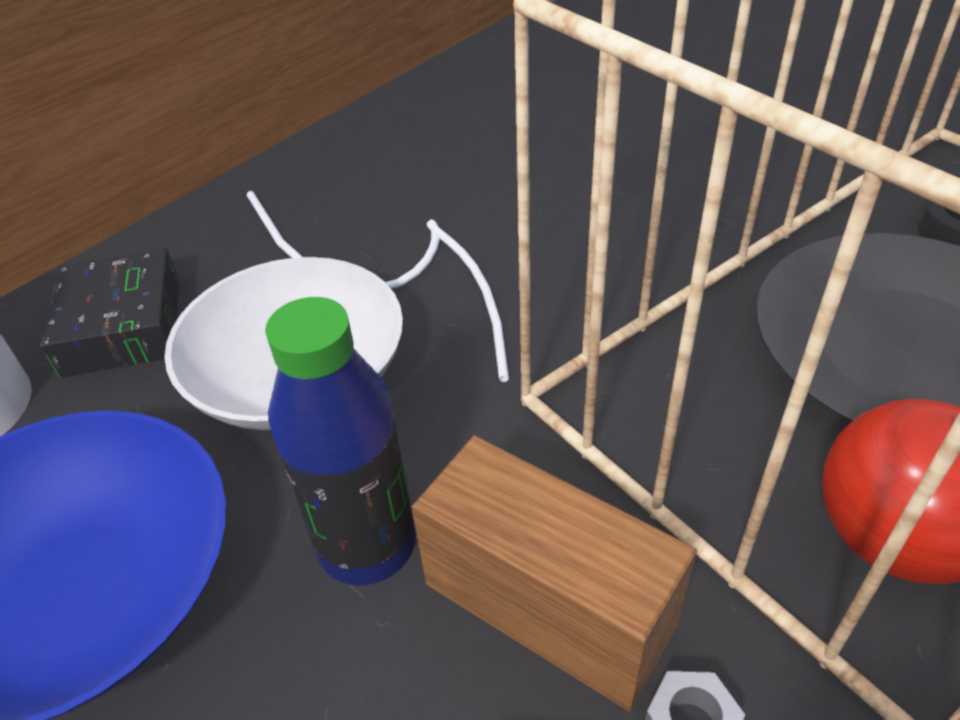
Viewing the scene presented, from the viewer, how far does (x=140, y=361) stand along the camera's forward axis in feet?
1.600

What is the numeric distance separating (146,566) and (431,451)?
0.149 metres

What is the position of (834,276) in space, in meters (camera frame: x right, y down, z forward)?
(0.104, -0.025, 0.240)

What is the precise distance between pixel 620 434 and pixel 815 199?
26.2 cm

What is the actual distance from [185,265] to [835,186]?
443 millimetres

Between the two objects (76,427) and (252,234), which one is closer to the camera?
(76,427)

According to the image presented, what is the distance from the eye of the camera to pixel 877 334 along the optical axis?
47.1cm

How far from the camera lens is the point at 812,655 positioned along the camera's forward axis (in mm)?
341

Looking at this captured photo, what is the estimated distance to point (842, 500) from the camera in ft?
1.141

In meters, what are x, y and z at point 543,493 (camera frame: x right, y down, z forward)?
(0.026, 0.054, 0.331)

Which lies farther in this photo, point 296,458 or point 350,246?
point 350,246

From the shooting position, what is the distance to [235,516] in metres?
0.409

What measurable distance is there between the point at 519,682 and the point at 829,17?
2.323 feet

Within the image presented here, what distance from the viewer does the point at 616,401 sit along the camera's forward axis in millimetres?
450

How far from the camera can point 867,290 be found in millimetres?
498

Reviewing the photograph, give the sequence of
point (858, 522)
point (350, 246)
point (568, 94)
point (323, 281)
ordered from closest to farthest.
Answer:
point (858, 522), point (323, 281), point (350, 246), point (568, 94)

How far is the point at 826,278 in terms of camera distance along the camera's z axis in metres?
0.498
